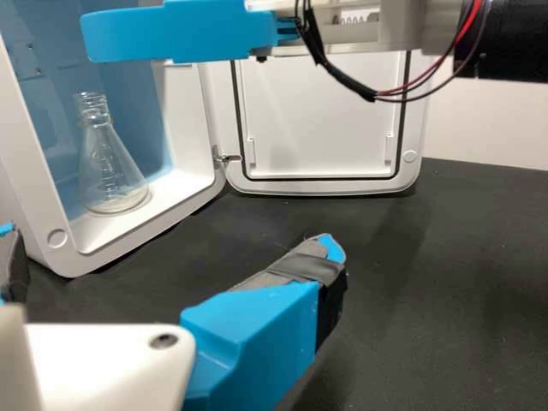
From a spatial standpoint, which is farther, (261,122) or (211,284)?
(261,122)

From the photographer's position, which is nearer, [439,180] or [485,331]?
[485,331]

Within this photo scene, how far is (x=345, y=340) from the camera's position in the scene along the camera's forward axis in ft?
1.008

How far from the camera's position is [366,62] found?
1.471 ft

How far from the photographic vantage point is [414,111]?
463 millimetres

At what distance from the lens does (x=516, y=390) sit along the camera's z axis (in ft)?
0.855

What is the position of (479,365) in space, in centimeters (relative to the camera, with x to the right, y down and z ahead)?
(14.9, 11.4, 28.0)

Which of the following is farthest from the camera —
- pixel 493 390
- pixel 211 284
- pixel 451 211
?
pixel 451 211

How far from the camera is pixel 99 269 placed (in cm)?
42.1

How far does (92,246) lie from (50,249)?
44 millimetres

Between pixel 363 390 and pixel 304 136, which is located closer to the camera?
pixel 363 390

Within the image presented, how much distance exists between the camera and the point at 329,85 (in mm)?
467

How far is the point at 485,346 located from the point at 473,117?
1.273 feet

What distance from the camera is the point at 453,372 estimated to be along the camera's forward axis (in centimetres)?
27.6

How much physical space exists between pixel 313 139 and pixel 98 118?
26.3cm

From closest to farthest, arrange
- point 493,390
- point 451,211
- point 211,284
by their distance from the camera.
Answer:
point 493,390 < point 211,284 < point 451,211

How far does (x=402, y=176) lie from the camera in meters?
0.499

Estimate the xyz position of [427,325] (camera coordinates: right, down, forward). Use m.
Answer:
(0.127, 0.097, 0.316)

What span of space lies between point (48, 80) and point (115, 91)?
85 mm

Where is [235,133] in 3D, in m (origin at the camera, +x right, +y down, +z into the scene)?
(-0.048, -0.099, 0.511)

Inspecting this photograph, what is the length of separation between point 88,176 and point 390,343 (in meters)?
0.392

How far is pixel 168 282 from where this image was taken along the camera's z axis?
0.391 metres

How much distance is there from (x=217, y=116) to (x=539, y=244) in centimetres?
39.8
